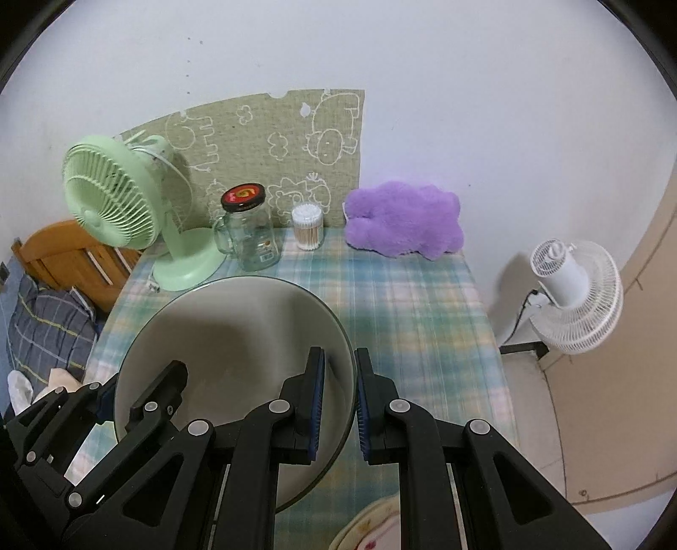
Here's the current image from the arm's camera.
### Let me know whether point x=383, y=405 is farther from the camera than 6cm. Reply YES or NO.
YES

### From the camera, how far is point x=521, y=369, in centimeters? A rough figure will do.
about 102cm

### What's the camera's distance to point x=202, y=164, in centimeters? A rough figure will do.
about 41cm

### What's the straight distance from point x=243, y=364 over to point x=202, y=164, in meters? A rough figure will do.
about 0.44m

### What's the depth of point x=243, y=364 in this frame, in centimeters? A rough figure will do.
about 15cm

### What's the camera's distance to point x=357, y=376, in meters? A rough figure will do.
about 0.10m

